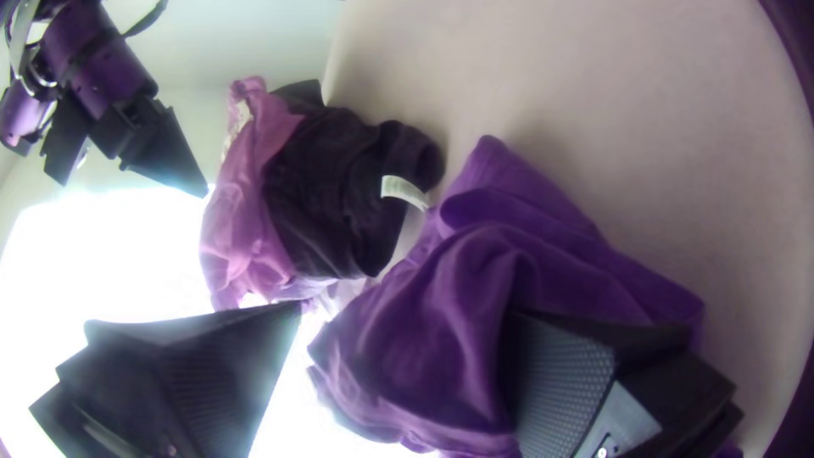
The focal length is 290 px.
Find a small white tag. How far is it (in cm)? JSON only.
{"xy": [397, 188], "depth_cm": 21.9}
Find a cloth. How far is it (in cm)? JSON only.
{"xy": [386, 332], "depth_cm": 9.5}
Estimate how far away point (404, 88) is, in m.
0.255
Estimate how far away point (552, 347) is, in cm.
6.1
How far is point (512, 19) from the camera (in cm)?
13.6
